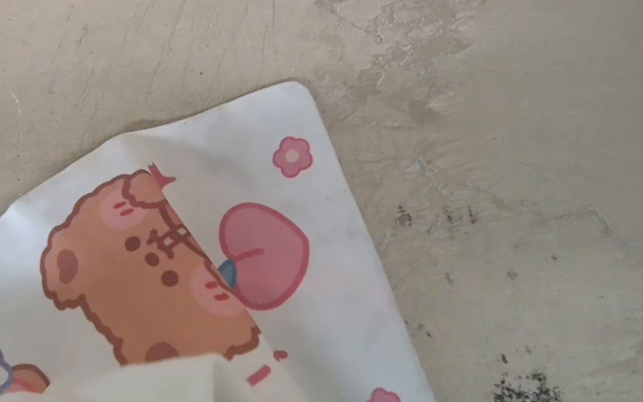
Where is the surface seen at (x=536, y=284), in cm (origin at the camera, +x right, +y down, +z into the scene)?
(10.3, 4.0, 30.0)

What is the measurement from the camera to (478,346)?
0.285 meters

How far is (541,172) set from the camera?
323 millimetres

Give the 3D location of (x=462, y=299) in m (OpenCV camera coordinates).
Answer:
(0.067, 0.047, 0.293)

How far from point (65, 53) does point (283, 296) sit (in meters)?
0.217

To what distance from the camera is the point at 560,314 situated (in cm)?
29.6

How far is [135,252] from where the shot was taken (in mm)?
221

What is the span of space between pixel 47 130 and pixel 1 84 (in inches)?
2.11

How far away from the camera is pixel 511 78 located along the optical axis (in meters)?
0.343

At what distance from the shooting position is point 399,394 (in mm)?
270

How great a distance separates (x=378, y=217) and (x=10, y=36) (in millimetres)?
280

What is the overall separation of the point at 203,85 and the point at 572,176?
0.215 metres

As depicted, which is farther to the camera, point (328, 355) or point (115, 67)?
point (115, 67)

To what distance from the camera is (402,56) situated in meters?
0.341

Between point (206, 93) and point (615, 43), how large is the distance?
24.4 cm

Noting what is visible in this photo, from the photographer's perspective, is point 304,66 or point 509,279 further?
point 304,66

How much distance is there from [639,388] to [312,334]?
15.0 cm

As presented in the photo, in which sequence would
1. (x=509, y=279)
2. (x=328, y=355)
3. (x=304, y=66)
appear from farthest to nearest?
(x=304, y=66), (x=509, y=279), (x=328, y=355)

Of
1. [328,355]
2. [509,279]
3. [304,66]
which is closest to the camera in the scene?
[328,355]

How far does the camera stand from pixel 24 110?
0.298 metres

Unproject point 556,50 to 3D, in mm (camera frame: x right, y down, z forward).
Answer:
(132, -85, 352)

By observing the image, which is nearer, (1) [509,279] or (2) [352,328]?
(2) [352,328]

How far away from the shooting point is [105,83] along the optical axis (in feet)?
1.023
